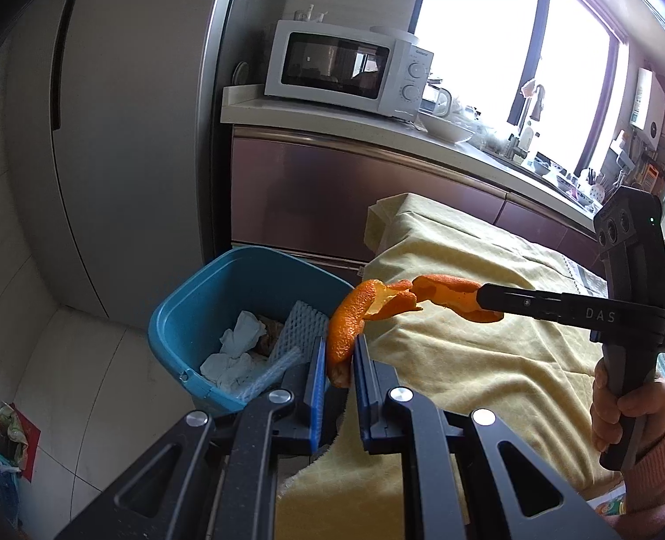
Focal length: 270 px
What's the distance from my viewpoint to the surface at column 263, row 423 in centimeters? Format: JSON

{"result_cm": 6.6}

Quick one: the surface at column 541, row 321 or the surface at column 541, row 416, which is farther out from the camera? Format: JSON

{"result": "surface at column 541, row 321"}

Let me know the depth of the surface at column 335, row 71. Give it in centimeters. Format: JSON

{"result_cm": 60.3}

